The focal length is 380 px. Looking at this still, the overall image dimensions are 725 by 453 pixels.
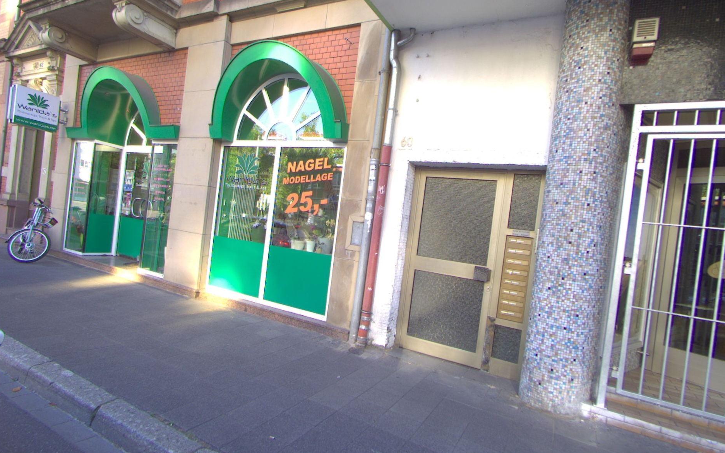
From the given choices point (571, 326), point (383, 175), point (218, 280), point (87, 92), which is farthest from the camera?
point (87, 92)

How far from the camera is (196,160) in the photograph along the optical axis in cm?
606

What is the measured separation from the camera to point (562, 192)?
3422 mm

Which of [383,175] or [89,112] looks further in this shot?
[89,112]

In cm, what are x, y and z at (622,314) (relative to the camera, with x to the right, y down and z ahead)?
(240, 78, 352)

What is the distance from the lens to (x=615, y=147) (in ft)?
11.1

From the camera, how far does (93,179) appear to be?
307 inches

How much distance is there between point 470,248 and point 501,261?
1.17 feet

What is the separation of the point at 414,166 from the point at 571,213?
1889mm

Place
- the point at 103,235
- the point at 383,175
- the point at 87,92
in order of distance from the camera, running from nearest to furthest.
the point at 383,175
the point at 87,92
the point at 103,235

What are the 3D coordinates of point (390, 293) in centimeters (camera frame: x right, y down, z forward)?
(33, 78, 456)

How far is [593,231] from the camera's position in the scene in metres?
3.32

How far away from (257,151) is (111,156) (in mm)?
4543

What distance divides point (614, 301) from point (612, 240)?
57cm

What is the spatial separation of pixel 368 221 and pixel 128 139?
6331mm

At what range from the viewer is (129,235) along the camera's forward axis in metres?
7.91

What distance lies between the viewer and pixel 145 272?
6614 millimetres

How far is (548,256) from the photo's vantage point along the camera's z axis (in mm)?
3492

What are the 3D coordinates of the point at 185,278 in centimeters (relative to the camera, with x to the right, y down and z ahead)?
(-280, 79, 601)

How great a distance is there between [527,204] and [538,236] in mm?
572

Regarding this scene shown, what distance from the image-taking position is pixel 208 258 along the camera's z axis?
5999mm

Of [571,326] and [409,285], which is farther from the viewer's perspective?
[409,285]

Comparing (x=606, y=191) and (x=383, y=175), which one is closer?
(x=606, y=191)
